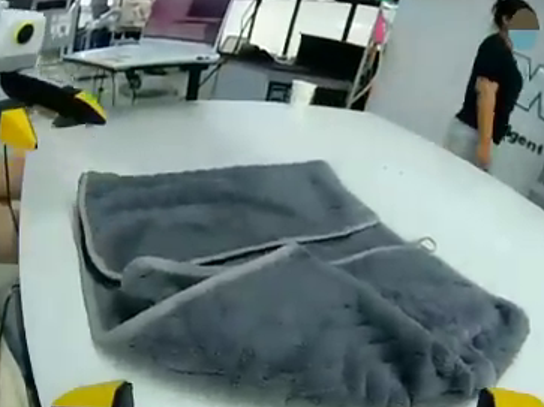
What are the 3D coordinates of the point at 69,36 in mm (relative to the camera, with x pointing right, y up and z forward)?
(-3675, 3157, 4304)

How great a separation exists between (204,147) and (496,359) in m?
0.478

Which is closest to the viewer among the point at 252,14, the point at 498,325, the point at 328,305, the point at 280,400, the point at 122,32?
the point at 280,400

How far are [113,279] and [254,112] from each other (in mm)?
645

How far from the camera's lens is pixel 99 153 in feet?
1.366

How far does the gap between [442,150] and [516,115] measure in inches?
68.66

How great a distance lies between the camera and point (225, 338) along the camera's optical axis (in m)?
0.165

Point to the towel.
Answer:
[277,286]

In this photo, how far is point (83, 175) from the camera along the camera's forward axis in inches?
10.64

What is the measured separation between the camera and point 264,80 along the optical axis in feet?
7.412

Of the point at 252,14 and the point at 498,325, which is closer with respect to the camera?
the point at 498,325

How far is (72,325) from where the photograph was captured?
17.4 centimetres

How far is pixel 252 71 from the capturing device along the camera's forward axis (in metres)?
2.265

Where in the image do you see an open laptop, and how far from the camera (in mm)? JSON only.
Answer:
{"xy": [191, 9], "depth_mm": 653}

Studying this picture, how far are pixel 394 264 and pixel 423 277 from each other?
1.32 inches

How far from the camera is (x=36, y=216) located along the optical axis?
0.265 m

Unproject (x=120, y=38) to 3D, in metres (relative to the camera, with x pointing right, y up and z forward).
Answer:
(-2.291, 2.563, 3.933)

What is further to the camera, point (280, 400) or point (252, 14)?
point (252, 14)

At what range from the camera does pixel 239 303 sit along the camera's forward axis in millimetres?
184
